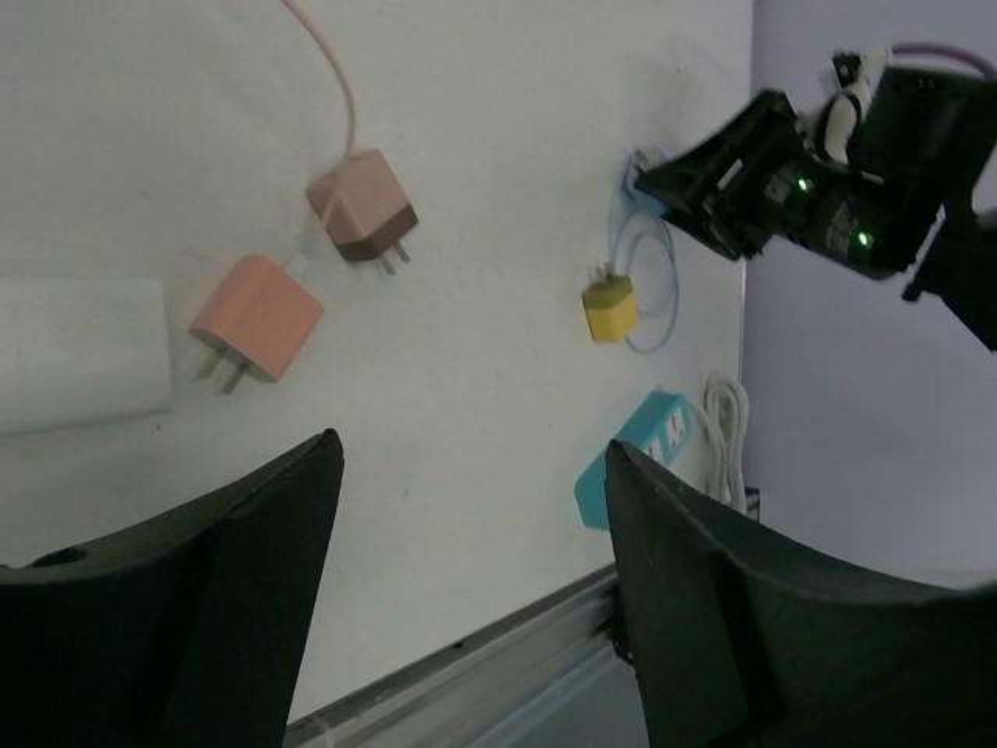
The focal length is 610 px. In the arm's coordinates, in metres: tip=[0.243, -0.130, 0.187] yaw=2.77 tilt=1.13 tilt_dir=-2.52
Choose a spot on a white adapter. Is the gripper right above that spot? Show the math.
White adapter: at (84, 342)
Spot straight below the gripper: (178, 408)
Gap right in the picture ≈ -0.044 m
Gap up in the picture ≈ 0.027 m
Picture right, in the arm's axes = (cos(yaw), sin(yaw)) = (cos(2.77), sin(2.77)) = (-0.932, 0.363)
Picture up, in the arm's axes = (-sin(yaw), cos(yaw)) = (-0.363, -0.932)
Move = gap right · picture right + gap up · picture up = -0.044 · (-0.932, 0.363) + 0.027 · (-0.363, -0.932) = (0.031, -0.041) m
New position = tip + move = (0.243, -0.130) + (0.031, -0.041) = (0.274, -0.171) m
Length of the move = √(0.031² + (-0.041)²) = 0.051 m
Lined up (within 0.02 m)? 0.051 ≥ 0.02, so no
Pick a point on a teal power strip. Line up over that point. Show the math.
Teal power strip: at (659, 427)
Spot straight below the gripper: (178, 408)
Gap right in the picture ≈ 0.402 m
Gap up in the picture ≈ -0.033 m
Picture right, in the arm's axes = (cos(yaw), sin(yaw)) = (cos(2.77), sin(2.77)) = (-0.932, 0.363)
Picture up, in the arm's axes = (-sin(yaw), cos(yaw)) = (-0.363, -0.932)
Move = gap right · picture right + gap up · picture up = 0.402 · (-0.932, 0.363) + (-0.033) · (-0.363, -0.932) = (-0.363, 0.177) m
New position = tip + move = (0.243, -0.130) + (-0.363, 0.177) = (-0.120, 0.047) m
Length of the move = √((-0.363)² + 0.177²) = 0.404 m
Lined up to begin with (within 0.02 m)? 0.404 ≥ 0.02, so no
